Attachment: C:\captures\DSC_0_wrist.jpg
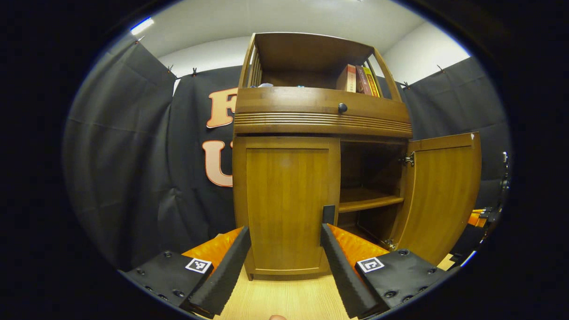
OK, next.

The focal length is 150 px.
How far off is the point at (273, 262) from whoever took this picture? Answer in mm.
365 mm
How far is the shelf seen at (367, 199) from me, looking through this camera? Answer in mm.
449 mm
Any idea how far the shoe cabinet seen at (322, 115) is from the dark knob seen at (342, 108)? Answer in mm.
60 mm
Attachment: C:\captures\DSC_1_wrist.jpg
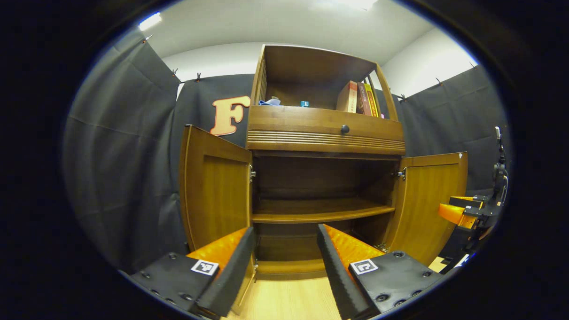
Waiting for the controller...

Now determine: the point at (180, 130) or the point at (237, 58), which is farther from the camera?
The point at (237, 58)
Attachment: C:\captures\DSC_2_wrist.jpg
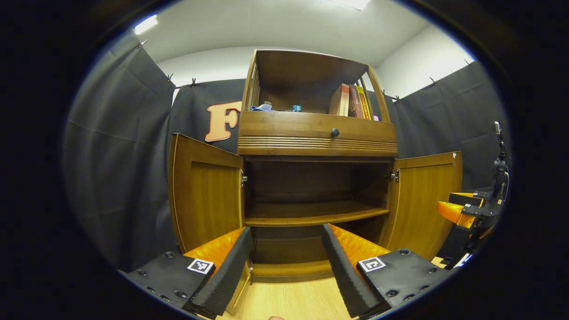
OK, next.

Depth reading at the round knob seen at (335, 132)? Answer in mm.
421 mm
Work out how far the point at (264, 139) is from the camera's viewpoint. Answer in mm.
417 mm
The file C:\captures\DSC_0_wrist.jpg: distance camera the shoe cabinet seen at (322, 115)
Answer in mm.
375 mm
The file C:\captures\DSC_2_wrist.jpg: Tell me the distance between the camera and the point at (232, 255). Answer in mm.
90 mm
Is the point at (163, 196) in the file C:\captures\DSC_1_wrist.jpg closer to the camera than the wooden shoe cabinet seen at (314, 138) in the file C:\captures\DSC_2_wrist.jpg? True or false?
False
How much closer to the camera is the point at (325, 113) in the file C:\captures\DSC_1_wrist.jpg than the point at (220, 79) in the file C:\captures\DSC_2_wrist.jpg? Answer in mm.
722 mm
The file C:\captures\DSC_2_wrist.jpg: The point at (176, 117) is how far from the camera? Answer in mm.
860 mm
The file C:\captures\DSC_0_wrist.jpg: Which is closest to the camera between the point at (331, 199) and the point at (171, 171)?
The point at (331, 199)
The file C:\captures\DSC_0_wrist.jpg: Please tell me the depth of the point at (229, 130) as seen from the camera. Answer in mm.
864 mm
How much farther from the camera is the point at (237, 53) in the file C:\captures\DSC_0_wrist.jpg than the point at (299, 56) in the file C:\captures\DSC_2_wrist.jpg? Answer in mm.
434 mm
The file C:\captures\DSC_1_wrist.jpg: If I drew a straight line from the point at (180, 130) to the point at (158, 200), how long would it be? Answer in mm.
498 mm
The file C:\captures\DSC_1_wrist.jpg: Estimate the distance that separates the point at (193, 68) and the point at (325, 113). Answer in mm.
1432 mm
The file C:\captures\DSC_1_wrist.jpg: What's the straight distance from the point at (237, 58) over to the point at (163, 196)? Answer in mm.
1361 mm
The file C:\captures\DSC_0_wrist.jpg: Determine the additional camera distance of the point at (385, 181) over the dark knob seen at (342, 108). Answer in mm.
164 mm
